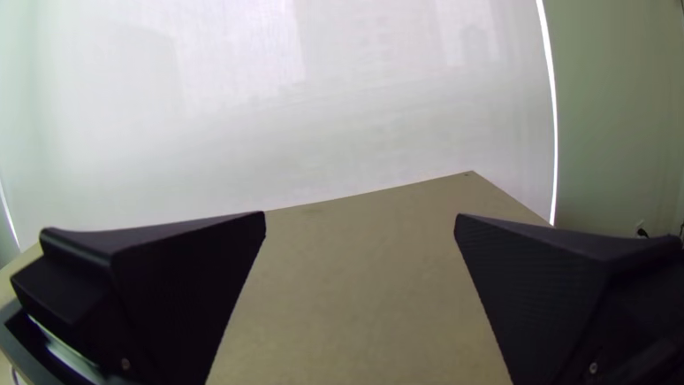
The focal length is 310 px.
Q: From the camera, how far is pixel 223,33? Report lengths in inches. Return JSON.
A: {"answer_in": 19.7}
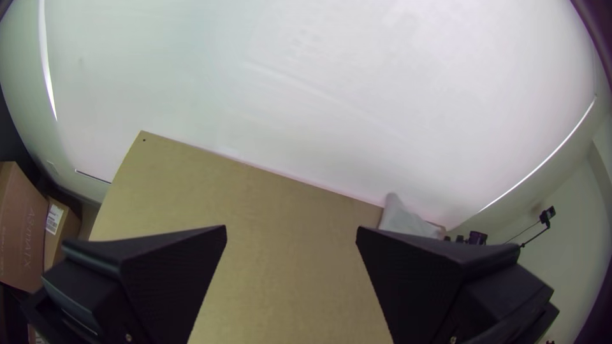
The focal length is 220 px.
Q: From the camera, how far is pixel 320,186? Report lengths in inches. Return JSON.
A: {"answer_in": 24.5}
